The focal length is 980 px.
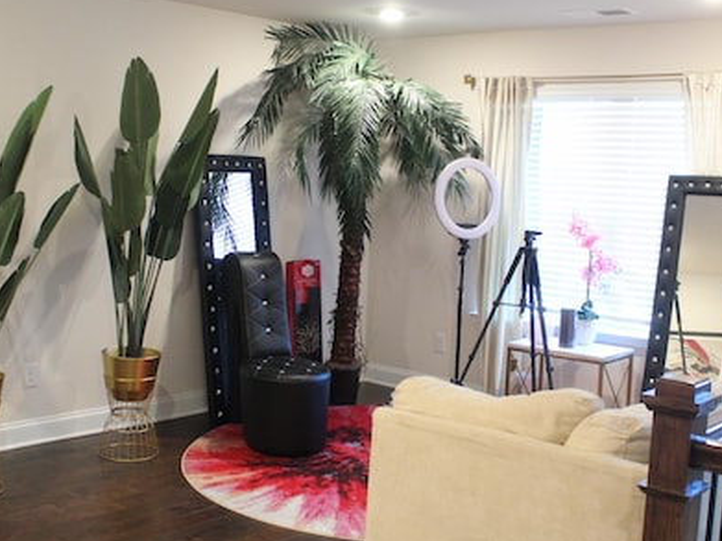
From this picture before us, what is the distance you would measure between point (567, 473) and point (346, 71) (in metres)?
3.73

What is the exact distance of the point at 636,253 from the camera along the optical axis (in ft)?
19.0

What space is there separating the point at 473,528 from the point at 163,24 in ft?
12.7

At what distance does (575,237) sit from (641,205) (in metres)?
0.43

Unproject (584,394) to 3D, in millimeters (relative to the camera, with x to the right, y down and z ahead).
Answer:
(635, 352, 2771)

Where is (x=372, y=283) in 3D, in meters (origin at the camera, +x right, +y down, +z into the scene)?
(0.08, 0.09, 7.06)

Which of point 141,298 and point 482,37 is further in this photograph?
point 482,37

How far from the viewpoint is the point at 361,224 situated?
6.13 metres

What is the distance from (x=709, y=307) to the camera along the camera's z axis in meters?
5.34

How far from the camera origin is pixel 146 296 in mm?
5648

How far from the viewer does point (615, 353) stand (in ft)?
18.1

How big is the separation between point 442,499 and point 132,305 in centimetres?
306

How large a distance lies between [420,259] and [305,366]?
6.02ft

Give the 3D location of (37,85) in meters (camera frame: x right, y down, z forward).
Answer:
(-1.67, -0.95, 5.09)

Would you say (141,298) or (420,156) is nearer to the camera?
(141,298)

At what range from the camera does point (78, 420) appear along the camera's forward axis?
540 cm

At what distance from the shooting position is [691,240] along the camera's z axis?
5405mm

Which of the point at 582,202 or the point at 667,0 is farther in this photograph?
the point at 582,202

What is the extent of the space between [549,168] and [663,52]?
1001 mm

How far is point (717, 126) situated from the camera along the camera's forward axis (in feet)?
17.5

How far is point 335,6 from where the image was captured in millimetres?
5574
